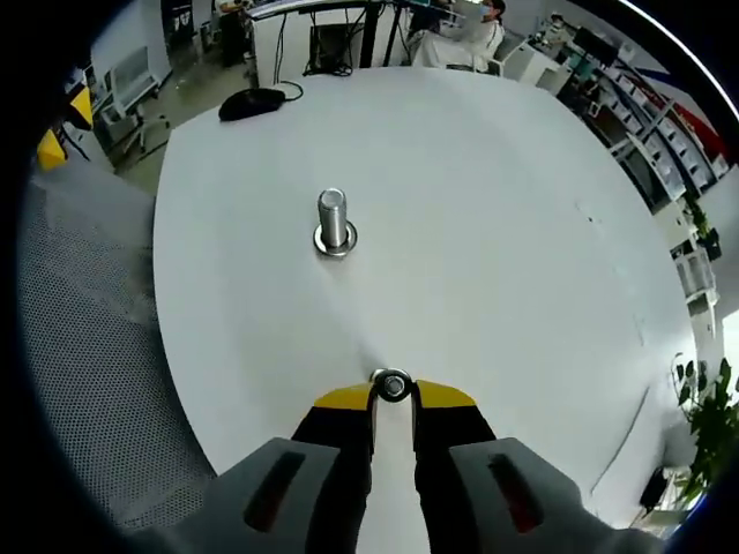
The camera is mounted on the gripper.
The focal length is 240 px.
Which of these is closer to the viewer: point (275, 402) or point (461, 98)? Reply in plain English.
Of point (275, 402) and point (461, 98), the camera is closer to point (275, 402).

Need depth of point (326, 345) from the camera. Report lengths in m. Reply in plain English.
In this image, the depth of point (326, 345) is roughly 0.181 m.

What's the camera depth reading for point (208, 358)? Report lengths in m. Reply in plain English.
The camera sees point (208, 358) at a depth of 0.160 m.

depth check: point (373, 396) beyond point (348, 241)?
No

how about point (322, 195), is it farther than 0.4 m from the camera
No

